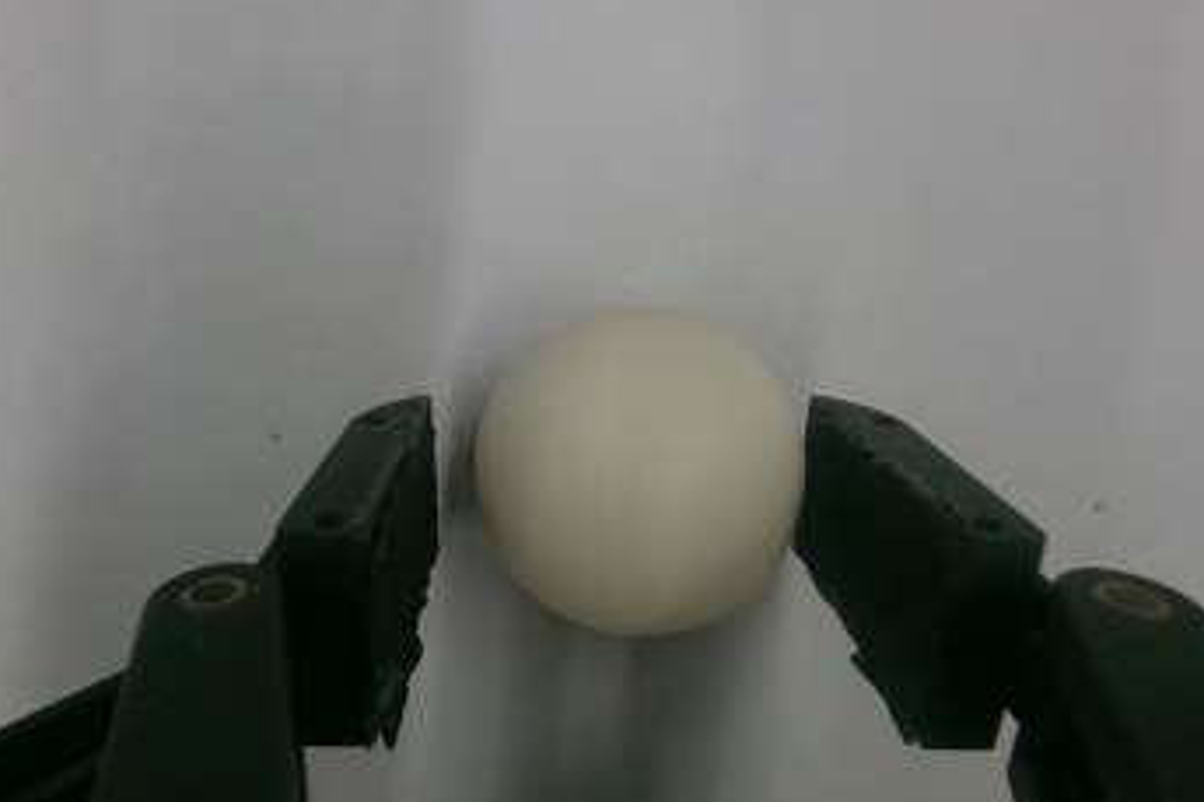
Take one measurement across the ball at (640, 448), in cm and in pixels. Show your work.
Real size ~ 3.9 cm
Opposite edges: (640, 309), (640, 635)
Apparent size = 635 - 309 = 326 px
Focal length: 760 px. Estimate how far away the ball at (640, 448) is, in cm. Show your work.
Distance = focal length * real size / apparent size = 760 * 3.9 / 326 = 9.1 cm
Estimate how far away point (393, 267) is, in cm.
12.3
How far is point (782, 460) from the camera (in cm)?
7.9
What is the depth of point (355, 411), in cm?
12.4
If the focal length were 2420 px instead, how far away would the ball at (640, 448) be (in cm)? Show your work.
Distance = focal length * real size / apparent size = 2420 * 3.9 / 326 = 29.0 cm
